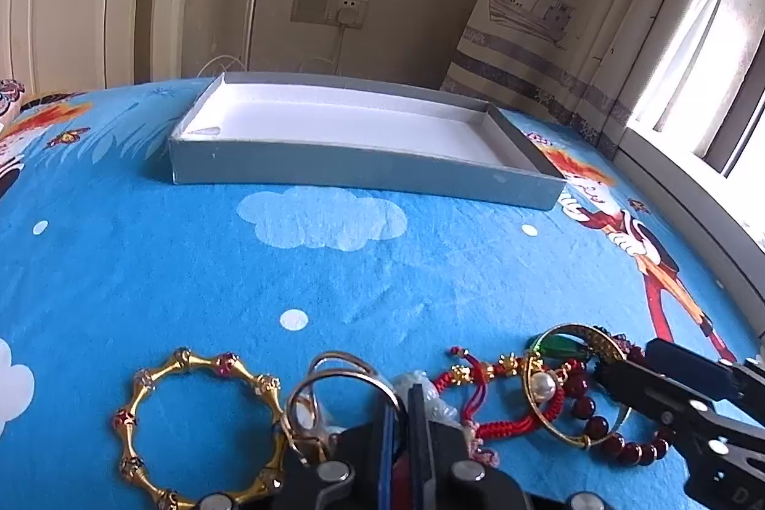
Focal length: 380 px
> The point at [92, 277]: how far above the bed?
Its height is 0.0 cm.
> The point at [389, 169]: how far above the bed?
Its height is 1.8 cm.
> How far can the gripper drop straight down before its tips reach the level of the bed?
The tips are 1.7 cm up.
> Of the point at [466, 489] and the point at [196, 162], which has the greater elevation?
It's the point at [466, 489].
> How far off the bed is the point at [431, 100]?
It's 1.8 cm up.
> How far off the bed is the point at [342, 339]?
It's 0.0 cm up.
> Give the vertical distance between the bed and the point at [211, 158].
Its height is 1.9 cm.
